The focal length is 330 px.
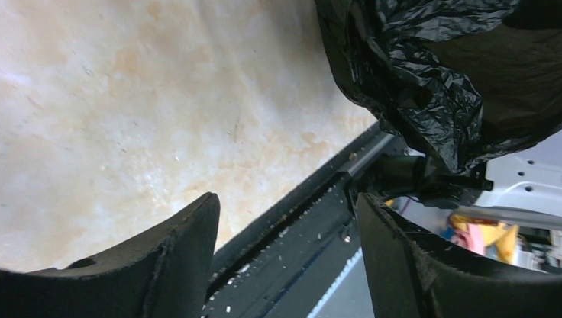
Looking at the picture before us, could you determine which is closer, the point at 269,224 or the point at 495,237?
the point at 269,224

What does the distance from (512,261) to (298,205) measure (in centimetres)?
82.3

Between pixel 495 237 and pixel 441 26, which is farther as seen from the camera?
pixel 495 237

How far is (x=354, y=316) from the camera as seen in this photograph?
0.476m

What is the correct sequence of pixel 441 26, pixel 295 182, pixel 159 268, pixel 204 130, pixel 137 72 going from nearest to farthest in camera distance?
pixel 159 268, pixel 441 26, pixel 137 72, pixel 204 130, pixel 295 182

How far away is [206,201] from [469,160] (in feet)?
0.656

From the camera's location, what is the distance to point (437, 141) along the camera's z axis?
22.8cm

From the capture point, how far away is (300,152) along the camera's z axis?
0.390 meters

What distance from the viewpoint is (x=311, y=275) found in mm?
400

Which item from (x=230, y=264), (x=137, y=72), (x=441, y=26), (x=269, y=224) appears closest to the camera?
(x=441, y=26)

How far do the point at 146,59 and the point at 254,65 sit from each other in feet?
0.366

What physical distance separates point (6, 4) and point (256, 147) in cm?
21.3

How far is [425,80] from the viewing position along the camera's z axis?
0.205 meters

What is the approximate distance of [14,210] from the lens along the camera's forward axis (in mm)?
199

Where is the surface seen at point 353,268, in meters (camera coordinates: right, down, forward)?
(0.105, 0.157, 0.471)

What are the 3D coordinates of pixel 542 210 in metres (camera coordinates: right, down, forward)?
(0.315, 0.062, 0.387)

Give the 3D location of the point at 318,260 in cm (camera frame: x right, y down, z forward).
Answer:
(4.6, 12.6, 40.8)

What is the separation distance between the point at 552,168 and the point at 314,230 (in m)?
0.292

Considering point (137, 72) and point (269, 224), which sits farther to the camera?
point (269, 224)

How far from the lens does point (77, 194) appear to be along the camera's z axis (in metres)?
0.223

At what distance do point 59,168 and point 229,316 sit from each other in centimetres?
20.0

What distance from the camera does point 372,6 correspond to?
0.183 metres

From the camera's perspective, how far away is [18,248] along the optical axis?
20.1cm
